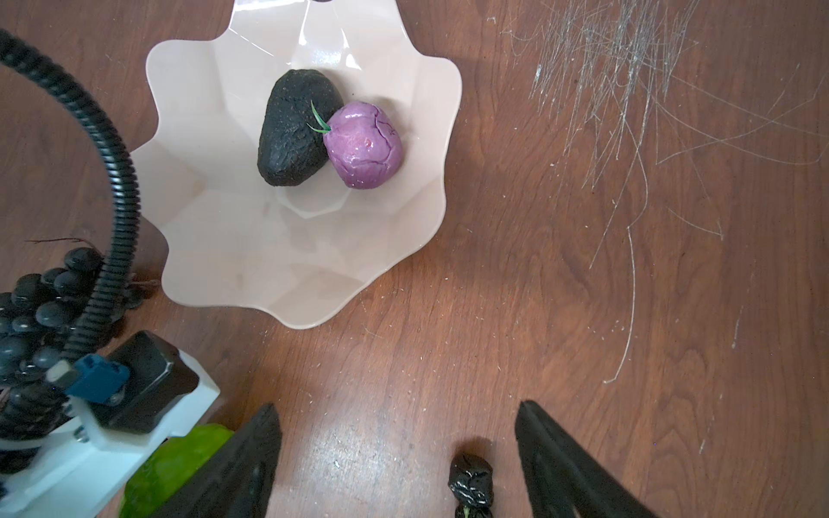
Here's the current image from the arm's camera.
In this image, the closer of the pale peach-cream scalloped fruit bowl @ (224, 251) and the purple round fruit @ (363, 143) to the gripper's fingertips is the purple round fruit.
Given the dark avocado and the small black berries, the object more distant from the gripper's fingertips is the small black berries.
